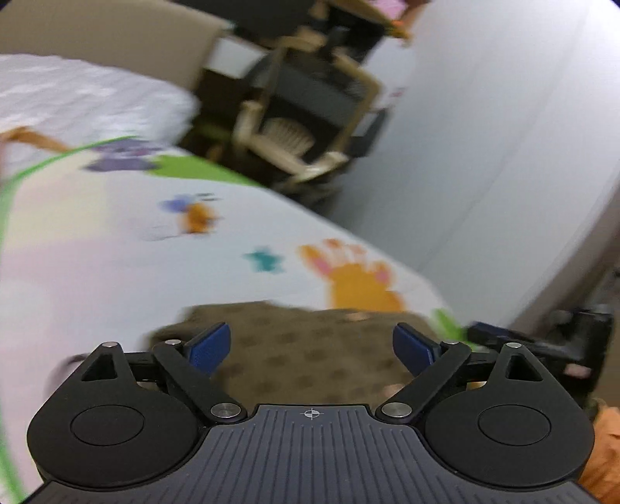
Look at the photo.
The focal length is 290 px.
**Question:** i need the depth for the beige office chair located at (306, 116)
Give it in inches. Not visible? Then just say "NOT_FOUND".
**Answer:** ~42.9 inches.

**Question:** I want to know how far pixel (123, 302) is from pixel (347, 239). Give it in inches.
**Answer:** ~14.3 inches.

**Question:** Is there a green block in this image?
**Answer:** Nope.

